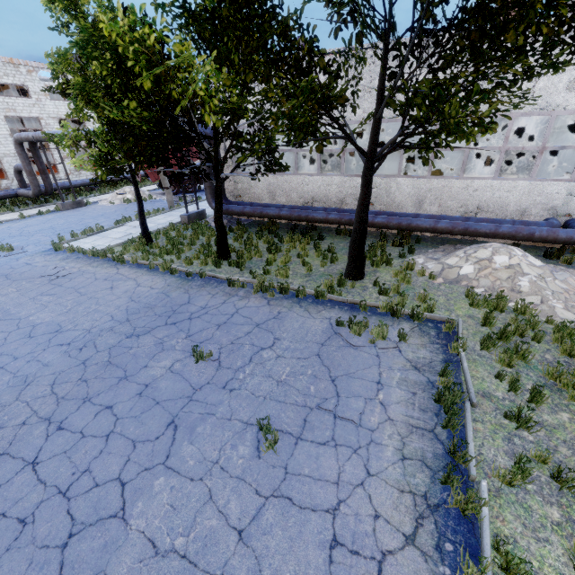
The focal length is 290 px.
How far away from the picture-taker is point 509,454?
4.68 m

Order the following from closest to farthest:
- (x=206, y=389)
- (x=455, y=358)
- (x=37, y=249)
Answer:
(x=206, y=389), (x=455, y=358), (x=37, y=249)

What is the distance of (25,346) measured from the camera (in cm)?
753

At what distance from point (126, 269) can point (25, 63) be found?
2978 centimetres

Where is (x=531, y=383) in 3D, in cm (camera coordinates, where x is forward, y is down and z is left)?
(596, 198, -506)

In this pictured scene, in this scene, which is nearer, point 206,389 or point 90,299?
point 206,389

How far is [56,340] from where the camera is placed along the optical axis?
7.70 metres

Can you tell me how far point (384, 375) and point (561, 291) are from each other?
23.2ft

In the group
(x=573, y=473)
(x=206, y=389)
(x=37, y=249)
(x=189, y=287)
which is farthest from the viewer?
(x=37, y=249)

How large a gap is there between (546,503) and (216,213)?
456 inches

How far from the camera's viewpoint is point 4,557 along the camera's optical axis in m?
3.70

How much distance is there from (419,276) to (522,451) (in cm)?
675

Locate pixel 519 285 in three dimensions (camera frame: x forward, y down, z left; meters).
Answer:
(8.92, -0.07, -7.21)

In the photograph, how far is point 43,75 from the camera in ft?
49.6

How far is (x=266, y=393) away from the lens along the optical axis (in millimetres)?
5934

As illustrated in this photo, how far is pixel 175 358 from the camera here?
6.96 m

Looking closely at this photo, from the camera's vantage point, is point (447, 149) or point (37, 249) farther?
point (37, 249)

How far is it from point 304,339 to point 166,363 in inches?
133

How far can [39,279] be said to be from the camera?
1116cm

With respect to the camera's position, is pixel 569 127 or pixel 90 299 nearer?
pixel 90 299

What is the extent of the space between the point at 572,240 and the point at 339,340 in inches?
399

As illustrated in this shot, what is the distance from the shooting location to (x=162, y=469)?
4625 millimetres

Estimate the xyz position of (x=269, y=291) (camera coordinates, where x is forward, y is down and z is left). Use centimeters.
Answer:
(962, 14, 62)
